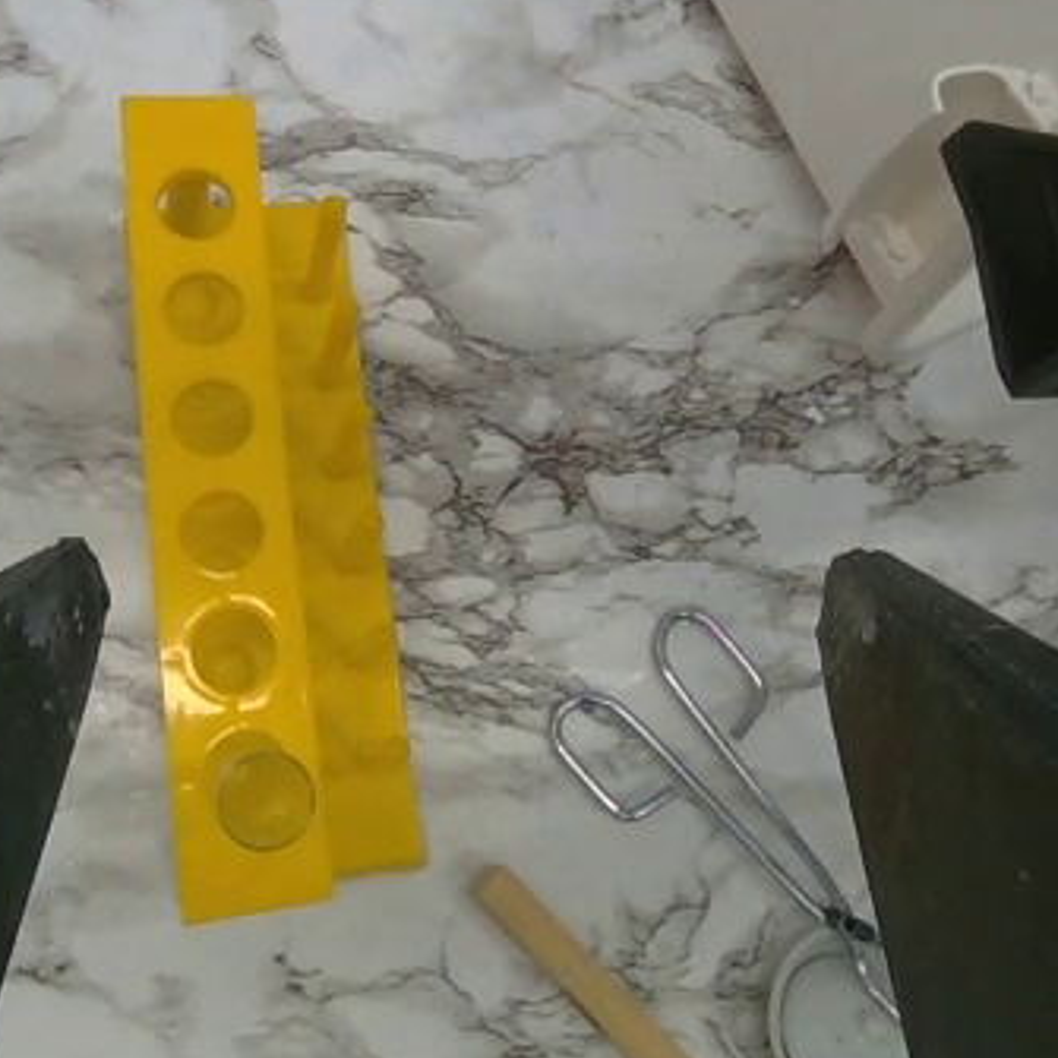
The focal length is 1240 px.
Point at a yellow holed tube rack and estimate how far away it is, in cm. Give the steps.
Position in the image: (295, 787)
Opposite edges: (227, 99), (305, 901)
Span in the image = sqrt((305 - 227)**2 + (901 - 99)**2) = 806 px
Real span ~ 22.5 cm
Depth = focal length * real span / span in the image = 1240 * 22.5 / 806 = 34.6 cm
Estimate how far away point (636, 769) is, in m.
0.434
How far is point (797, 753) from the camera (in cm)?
45.0
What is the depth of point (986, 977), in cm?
9.8
